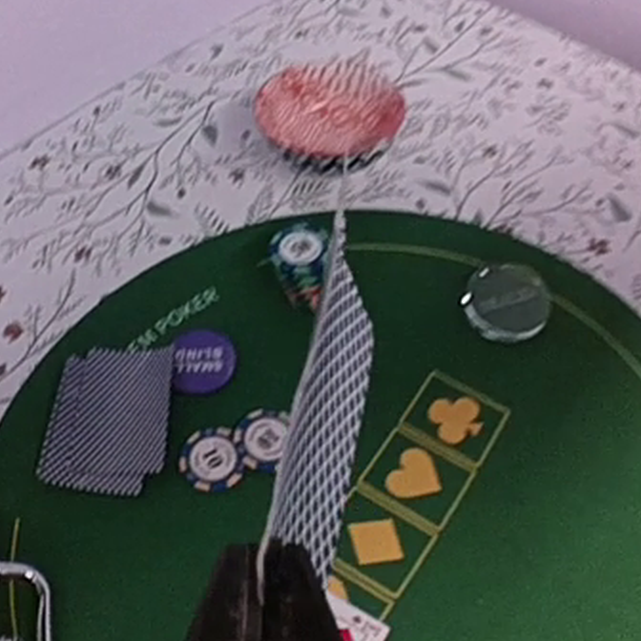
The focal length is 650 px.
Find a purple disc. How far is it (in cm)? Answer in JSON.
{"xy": [205, 357], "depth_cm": 40.8}
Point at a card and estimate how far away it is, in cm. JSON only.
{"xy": [363, 634], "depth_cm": 29.1}
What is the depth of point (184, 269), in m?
0.461
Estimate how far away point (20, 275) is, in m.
0.471
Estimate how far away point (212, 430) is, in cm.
37.5
